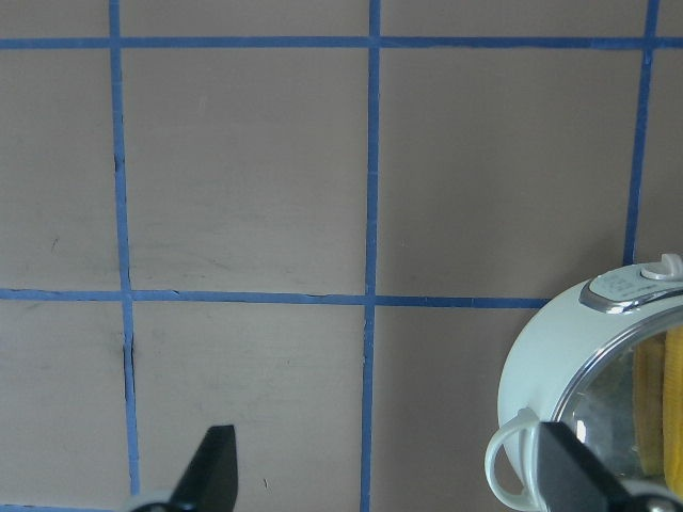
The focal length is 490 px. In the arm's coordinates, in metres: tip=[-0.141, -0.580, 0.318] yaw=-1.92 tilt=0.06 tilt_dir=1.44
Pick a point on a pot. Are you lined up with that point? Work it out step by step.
Pot: at (550, 357)
Spot straight below the gripper: (375, 278)
Error right in the image ≈ 0.131 m
Error up in the image ≈ -0.044 m
Image right, in the arm's axes = (cos(yaw), sin(yaw)) = (cos(-1.92), sin(-1.92)) = (-0.342, -0.940)
Image up, in the arm's axes = (-sin(yaw), cos(yaw)) = (0.940, -0.342)
Move = error right * image right + error up * image up = 0.131 * (-0.342, -0.940) + (-0.044) * (0.940, -0.342) = (-0.086, -0.108) m
Target = tip + move = (-0.141, -0.580) + (-0.086, -0.108) = (-0.227, -0.688) m
Distance to move = sqrt((-0.086)^2 + (-0.108)^2) = 0.138 m
Lined up (within 0.02 m)? 0.138 >= 0.02, so no
